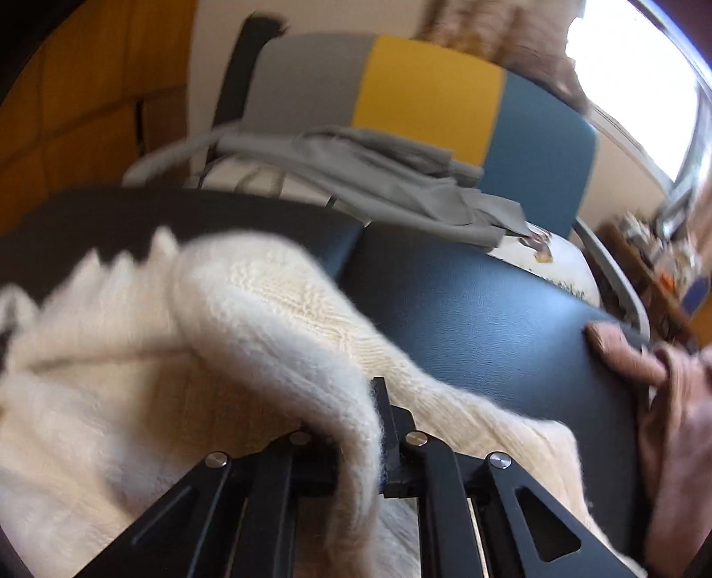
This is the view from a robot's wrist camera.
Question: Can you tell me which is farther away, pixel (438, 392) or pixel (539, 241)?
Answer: pixel (539, 241)

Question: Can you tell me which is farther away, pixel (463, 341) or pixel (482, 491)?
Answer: pixel (463, 341)

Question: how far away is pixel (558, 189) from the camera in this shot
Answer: 597 millimetres

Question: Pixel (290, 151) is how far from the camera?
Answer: 562 millimetres

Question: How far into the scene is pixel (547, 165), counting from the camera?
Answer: 572 millimetres

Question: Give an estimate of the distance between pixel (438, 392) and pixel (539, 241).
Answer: 598 millimetres

